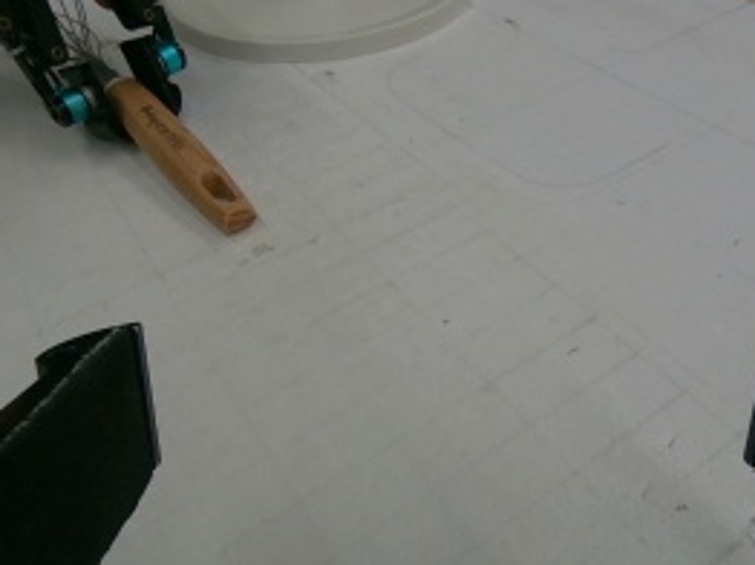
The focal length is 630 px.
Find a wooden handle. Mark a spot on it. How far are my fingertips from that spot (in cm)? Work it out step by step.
Where the fingertips would meet: at (431, 355), depth ≈ 11.2 cm
Wooden handle: at (194, 171), depth ≈ 26.9 cm
Forward = object depth − fingertip depth = 26.9 − 11.2 = 15.7 cm
Right of the fingertips ≈ -9.0 cm
Down from the fingertips ≈ -7.0 cm
Straight-line distance = √(forward² + right² + down²) = √(15.7² + (-9.0)² + (-7.0)²) = 19.4 cm
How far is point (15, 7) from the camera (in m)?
0.272
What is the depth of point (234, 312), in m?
0.234
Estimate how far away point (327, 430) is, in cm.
19.8
